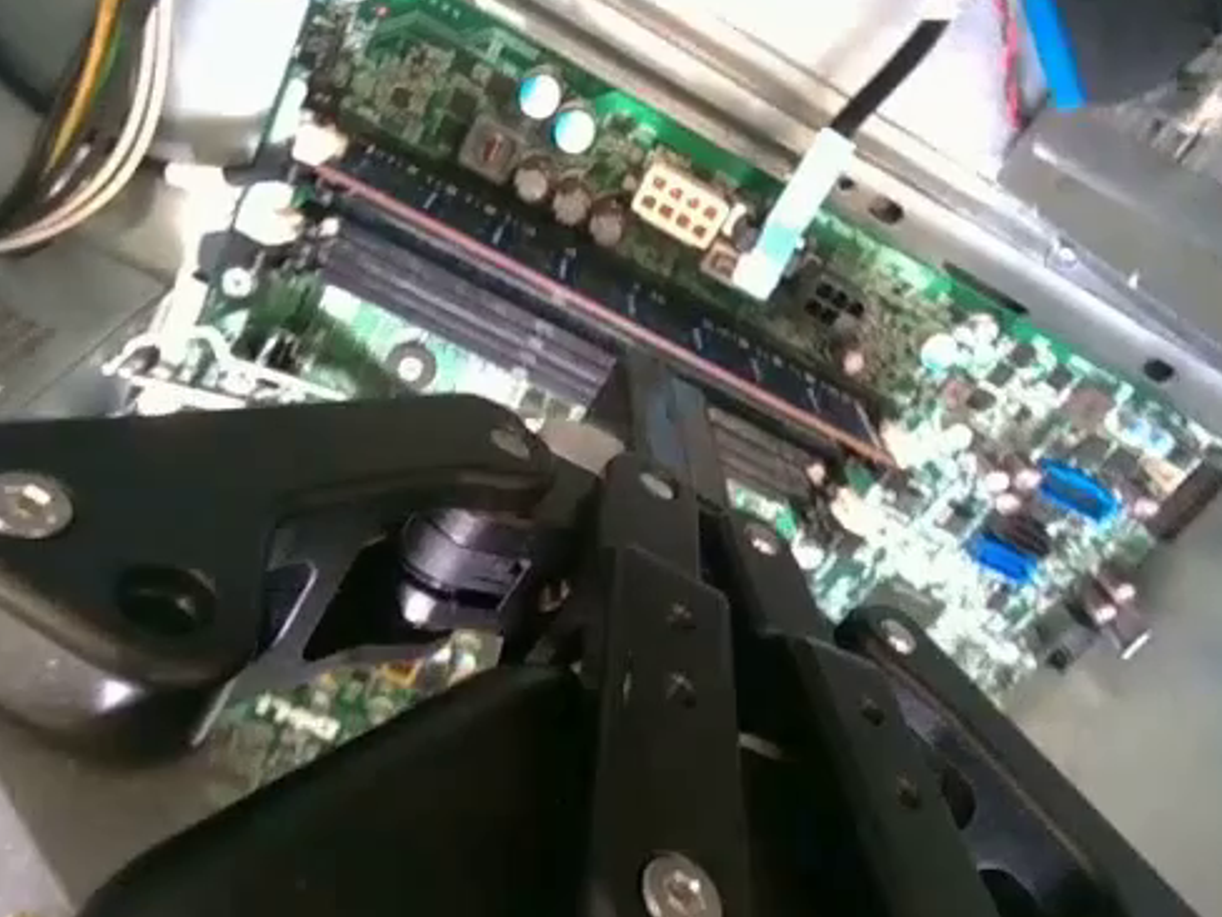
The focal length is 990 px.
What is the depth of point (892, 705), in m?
0.094
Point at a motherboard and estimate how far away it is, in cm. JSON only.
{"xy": [484, 224], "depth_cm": 20.2}
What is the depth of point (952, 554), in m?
0.265
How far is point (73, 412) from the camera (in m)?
0.203
